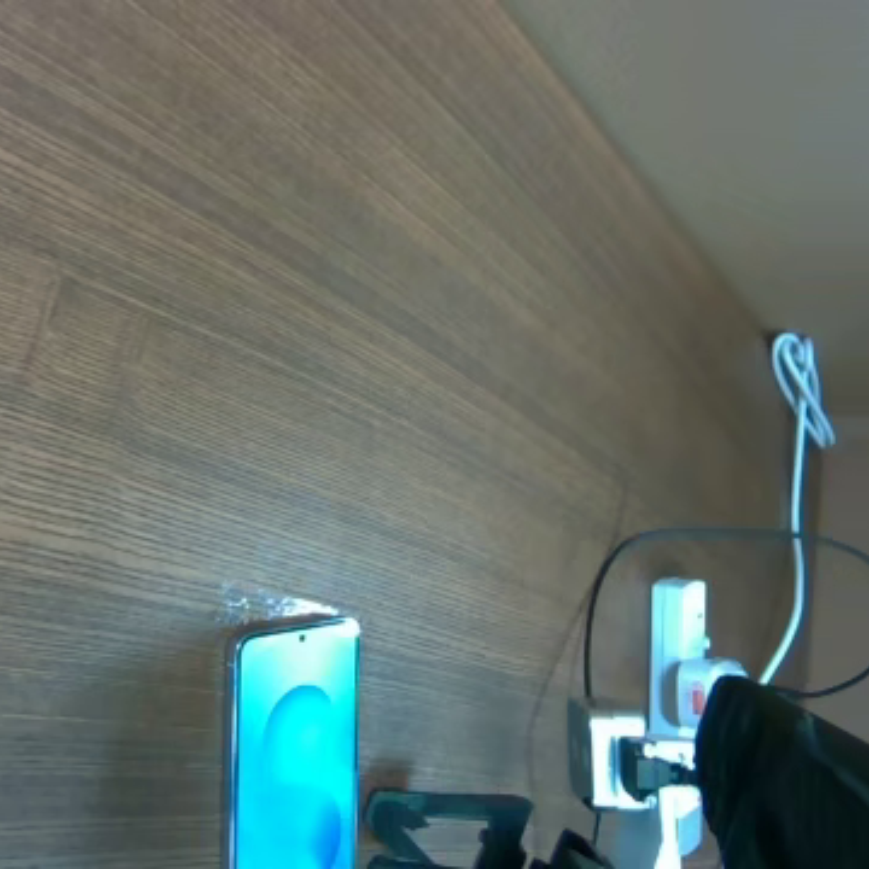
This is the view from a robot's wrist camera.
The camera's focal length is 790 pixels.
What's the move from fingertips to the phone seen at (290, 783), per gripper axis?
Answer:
1.7 cm to the left / 20.8 cm down / 16.4 cm forward
